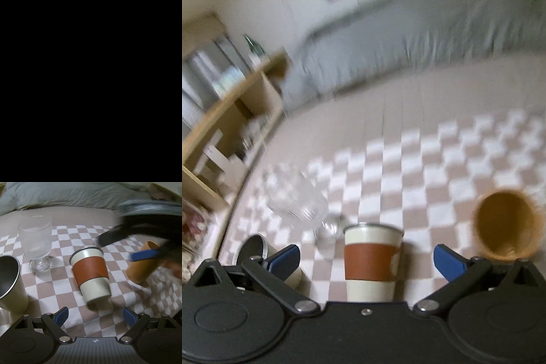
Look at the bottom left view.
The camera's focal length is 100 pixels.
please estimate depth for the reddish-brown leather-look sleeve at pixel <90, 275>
That's 19.5 centimeters.
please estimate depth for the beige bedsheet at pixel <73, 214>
That's 66.6 centimeters.
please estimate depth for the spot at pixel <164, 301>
That's 33.6 centimeters.
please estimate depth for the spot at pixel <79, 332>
That's 18.7 centimeters.
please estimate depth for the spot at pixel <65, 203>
That's 74.7 centimeters.
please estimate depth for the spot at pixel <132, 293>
That's 27.1 centimeters.
